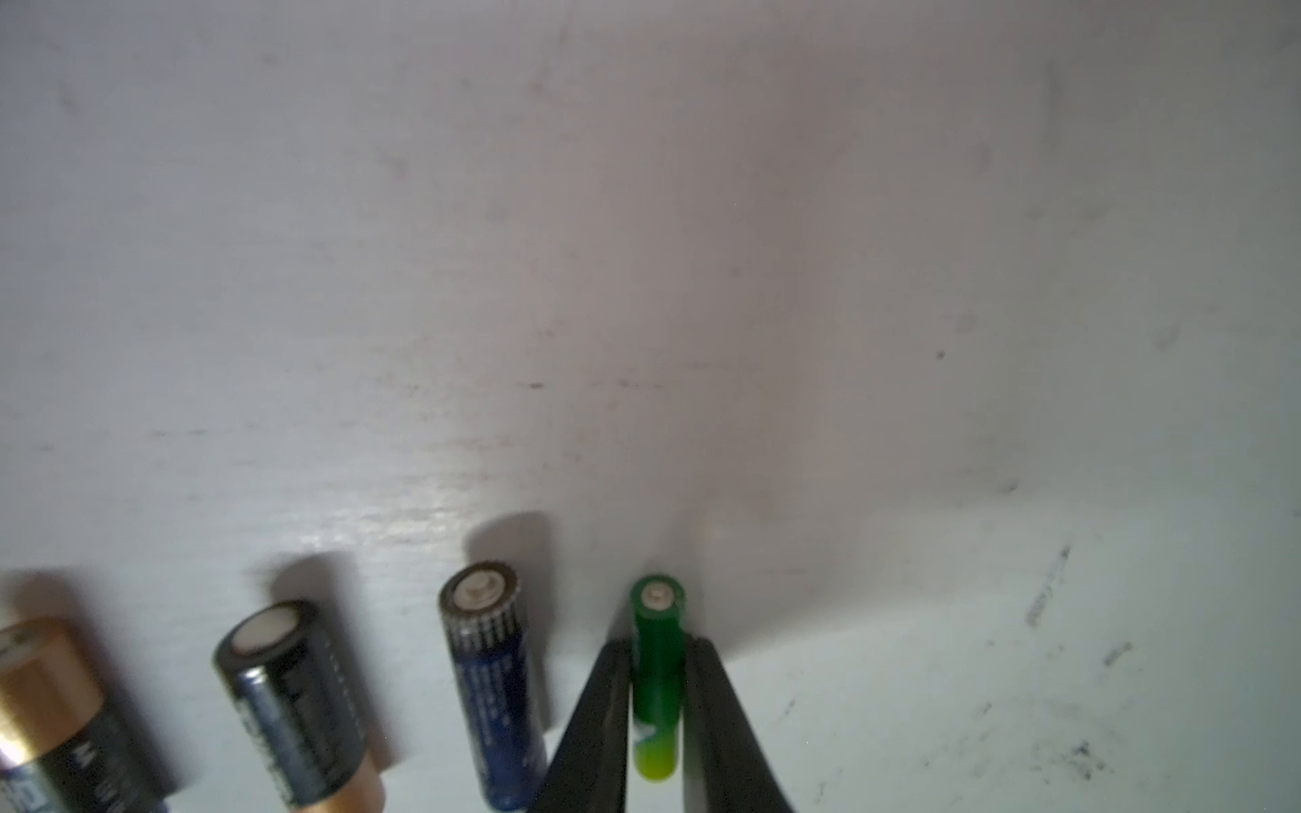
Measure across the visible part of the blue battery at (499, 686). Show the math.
Actual size: about 1.2 cm
Endpoints: (458, 693), (529, 682)
Size in pixels = sqrt((529 - 458)^2 + (693 - 682)^2) = 72 px
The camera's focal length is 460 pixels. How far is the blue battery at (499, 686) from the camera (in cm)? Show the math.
Depth = focal length * actual size / size in pixels = 460 * 1.2 / 72 = 7.7 cm
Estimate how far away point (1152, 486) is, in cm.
9.1
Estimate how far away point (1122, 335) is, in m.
0.079
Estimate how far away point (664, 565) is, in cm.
8.6
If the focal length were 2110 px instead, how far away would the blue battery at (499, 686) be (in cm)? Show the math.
Depth = focal length * actual size / size in pixels = 2110 * 1.2 / 72 = 35.2 cm
